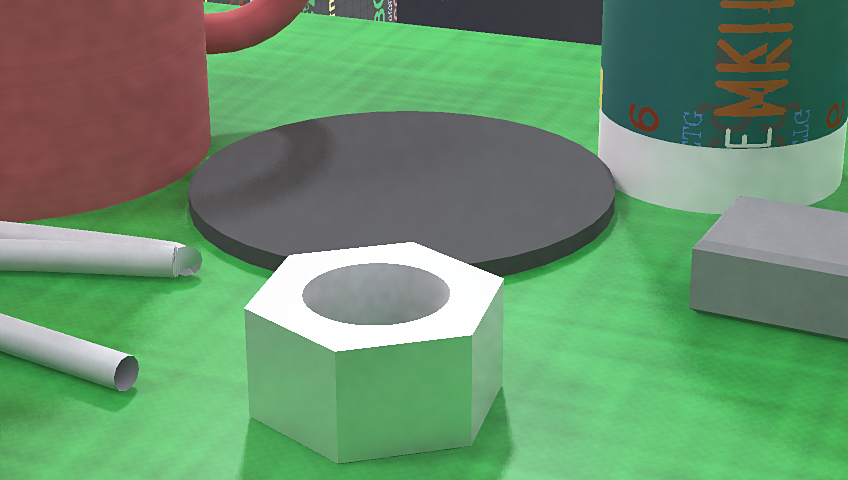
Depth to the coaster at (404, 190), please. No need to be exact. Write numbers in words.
Thirty-nine centimetres.

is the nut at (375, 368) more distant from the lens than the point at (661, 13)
No.

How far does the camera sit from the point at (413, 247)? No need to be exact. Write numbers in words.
Thirty-two centimetres.

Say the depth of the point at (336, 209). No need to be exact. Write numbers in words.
Thirty-eight centimetres.

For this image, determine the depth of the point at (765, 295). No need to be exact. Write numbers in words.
Thirty-three centimetres.

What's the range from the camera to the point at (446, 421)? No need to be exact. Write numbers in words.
Twenty-nine centimetres.

